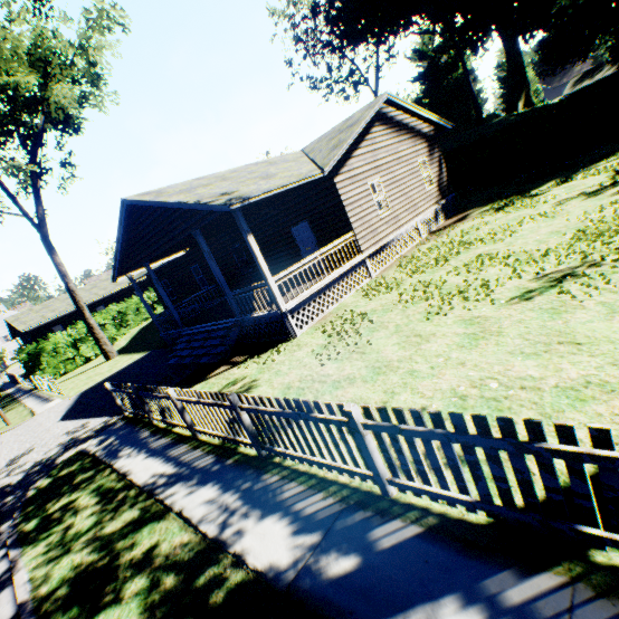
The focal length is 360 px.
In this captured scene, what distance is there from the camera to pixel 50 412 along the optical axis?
661 inches

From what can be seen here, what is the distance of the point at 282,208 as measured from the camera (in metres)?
16.2

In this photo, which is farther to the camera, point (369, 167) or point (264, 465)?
point (369, 167)

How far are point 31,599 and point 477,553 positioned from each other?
240 inches

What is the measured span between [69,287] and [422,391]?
86.7 feet

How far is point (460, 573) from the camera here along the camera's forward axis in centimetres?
302

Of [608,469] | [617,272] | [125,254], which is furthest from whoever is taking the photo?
[125,254]

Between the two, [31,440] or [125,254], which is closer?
[31,440]

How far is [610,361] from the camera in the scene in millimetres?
4849

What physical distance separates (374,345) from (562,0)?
5378 cm

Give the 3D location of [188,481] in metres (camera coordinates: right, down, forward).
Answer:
(-2.14, 3.03, 6.12)

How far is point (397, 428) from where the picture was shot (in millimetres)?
3589

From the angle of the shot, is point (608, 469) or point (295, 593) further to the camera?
point (295, 593)

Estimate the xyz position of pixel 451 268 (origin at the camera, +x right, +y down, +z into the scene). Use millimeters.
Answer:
(4515, -1279, 11591)

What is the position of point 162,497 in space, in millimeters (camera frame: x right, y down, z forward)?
(-2536, 3247, 5950)

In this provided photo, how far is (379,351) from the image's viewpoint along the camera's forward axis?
8.08 metres

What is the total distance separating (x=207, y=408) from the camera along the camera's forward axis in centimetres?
675

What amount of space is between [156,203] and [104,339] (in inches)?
689

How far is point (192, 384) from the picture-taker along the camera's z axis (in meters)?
11.6

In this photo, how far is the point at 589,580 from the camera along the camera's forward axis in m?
2.64

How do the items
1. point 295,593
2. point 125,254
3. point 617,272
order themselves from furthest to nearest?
point 125,254 → point 617,272 → point 295,593

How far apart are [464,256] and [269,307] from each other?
690cm

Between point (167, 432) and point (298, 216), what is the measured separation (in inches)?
418
